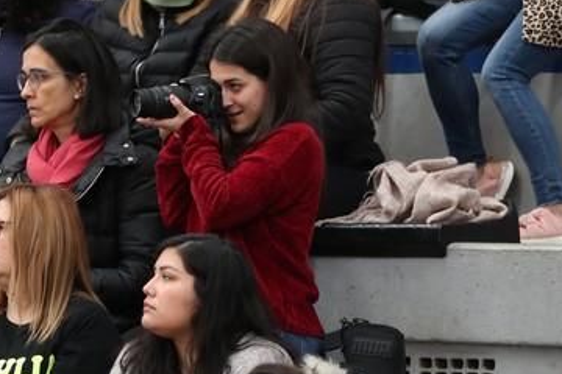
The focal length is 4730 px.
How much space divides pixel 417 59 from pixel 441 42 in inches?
70.1

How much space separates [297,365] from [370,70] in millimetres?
3223

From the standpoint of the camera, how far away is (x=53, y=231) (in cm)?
1357

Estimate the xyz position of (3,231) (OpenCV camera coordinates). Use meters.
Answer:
(-0.80, 0.13, 13.59)

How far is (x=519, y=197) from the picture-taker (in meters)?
16.6

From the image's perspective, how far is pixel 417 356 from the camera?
15.1 metres

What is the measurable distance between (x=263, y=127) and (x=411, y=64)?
3861mm

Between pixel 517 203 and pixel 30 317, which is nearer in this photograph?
pixel 30 317

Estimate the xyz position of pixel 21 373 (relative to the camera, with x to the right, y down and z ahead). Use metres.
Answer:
(-0.72, 0.52, 13.18)

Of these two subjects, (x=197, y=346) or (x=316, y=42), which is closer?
(x=197, y=346)

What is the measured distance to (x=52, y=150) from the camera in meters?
15.1

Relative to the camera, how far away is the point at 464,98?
16.2 meters

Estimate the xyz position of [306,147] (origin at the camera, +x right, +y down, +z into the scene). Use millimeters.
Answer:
(76, -117, 13937)

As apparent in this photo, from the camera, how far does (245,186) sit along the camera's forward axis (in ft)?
45.0

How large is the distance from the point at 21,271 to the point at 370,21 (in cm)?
234

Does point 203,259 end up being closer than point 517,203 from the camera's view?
Yes

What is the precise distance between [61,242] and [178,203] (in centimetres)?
82

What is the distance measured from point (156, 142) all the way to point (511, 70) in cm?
135

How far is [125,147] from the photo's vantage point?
1478 centimetres

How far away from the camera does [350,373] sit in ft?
45.7

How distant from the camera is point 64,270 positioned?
13.5 metres
